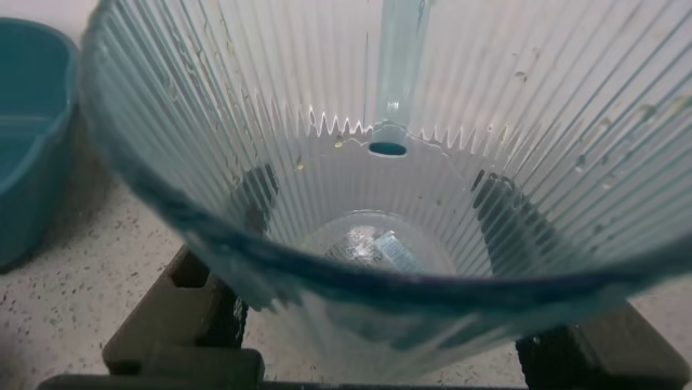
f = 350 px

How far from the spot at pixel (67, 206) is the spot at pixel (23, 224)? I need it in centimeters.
6.0 centimetres
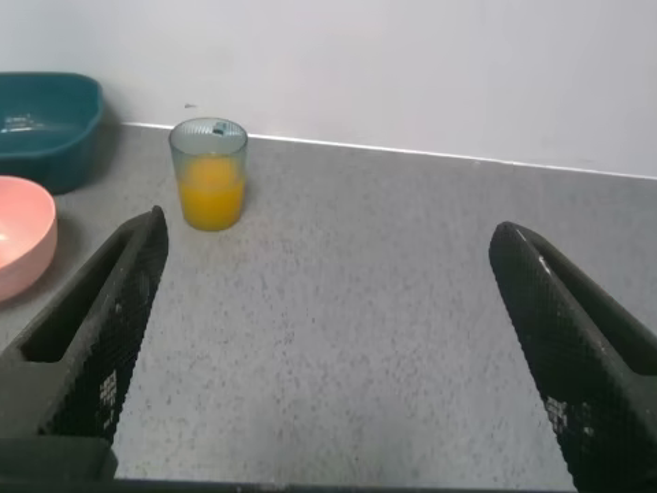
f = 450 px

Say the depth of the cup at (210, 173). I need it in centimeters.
45.9 centimetres
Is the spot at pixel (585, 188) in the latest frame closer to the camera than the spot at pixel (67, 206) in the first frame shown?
no
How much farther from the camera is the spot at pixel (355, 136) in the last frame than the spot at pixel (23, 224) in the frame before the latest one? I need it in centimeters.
49.2 centimetres
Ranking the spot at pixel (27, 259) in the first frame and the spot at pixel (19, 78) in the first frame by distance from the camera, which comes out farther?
the spot at pixel (19, 78) in the first frame
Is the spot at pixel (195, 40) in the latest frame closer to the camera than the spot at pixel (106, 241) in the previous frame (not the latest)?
no
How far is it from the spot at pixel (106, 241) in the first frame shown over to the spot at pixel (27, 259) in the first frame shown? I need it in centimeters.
4.5 centimetres
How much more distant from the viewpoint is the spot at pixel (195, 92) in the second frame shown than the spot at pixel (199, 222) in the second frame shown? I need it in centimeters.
13.2 centimetres
